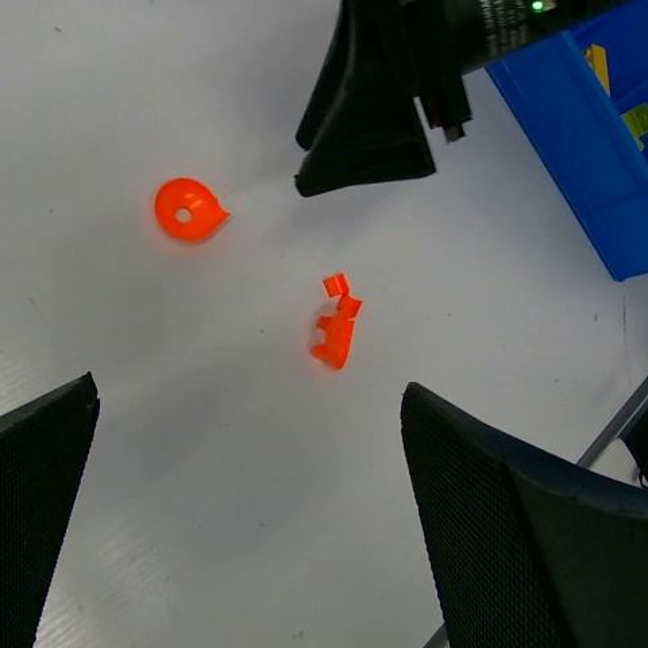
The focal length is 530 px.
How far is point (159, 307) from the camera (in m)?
0.381
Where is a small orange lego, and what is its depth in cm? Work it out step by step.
Position in the image: (189, 212)
Edges: (163, 186), (211, 235)
Apparent span = sqrt((211 - 163)^2 + (235 - 186)^2) = 69 px
Real span: about 4.9 cm
Depth = focal length * real span / apparent span = 530 * 4.9 / 69 = 37.6 cm
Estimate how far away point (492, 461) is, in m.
0.090
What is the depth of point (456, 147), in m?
0.517
